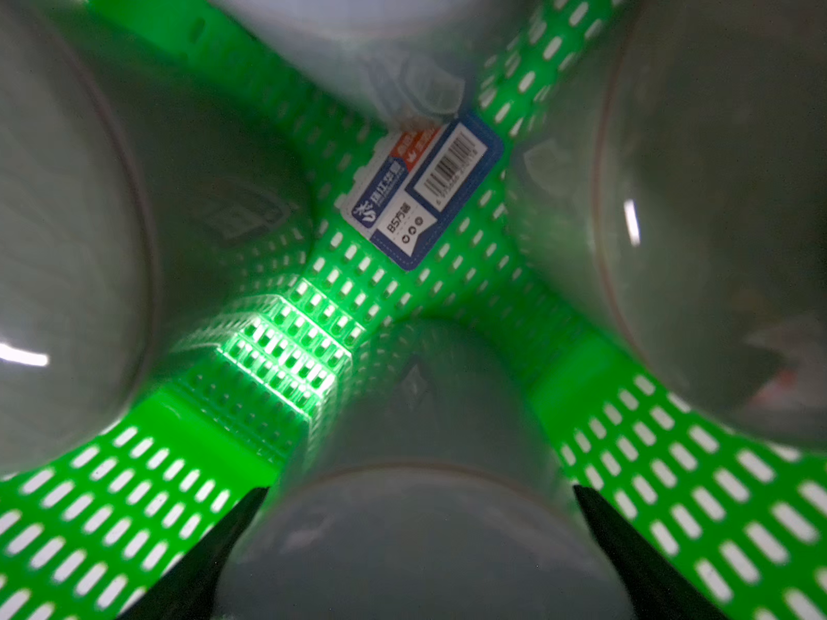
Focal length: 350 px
What distance along the pointing axis separates the jaws from the small barcoded packet @ (426, 171)? Roughly is fine.
7 cm

Which way must you shift to be aligned with the bright green basket @ (781, 528): left or right?
Right

In the gripper's camera frame: up or down to point at the small barcoded packet @ (426, 171)?
Up

